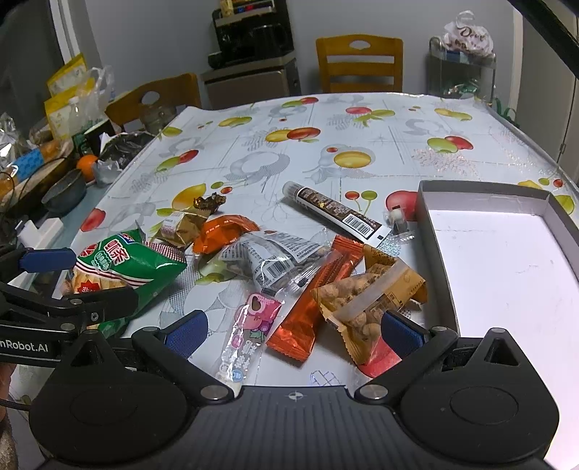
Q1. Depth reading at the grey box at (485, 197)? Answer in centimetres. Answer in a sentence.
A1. I'd say 24.7 centimetres.

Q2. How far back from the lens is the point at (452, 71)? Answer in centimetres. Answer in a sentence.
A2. The camera is 101.0 centimetres from the point at (452, 71).

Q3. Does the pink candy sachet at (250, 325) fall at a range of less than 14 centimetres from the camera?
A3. no

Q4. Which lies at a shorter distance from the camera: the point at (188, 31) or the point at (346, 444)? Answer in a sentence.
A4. The closer one is the point at (346, 444).

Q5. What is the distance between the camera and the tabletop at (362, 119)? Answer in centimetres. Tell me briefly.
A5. About 47.8 centimetres.

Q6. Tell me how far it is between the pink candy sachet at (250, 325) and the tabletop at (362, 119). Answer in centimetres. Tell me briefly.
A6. ~45.3 centimetres

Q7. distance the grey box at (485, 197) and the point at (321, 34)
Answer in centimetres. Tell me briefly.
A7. roughly 136.3 centimetres

